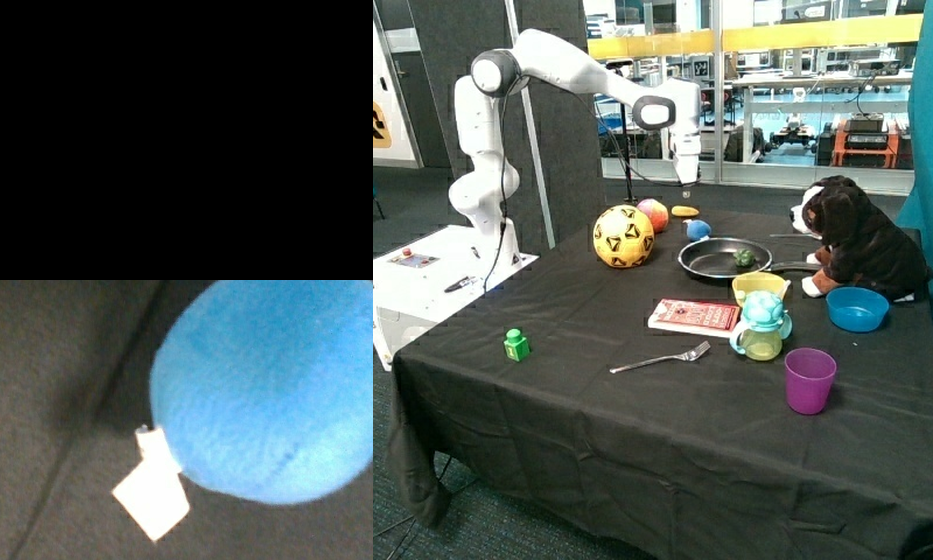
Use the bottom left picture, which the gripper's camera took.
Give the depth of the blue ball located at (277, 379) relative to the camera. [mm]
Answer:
138 millimeters.
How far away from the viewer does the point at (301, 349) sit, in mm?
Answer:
139 millimeters.
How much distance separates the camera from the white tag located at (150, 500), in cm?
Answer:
14.6 centimeters.
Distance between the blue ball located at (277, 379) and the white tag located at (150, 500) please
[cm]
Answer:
4.4 centimeters.
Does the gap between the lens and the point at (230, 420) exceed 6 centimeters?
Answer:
Yep.
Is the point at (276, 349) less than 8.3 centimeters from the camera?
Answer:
Nope.
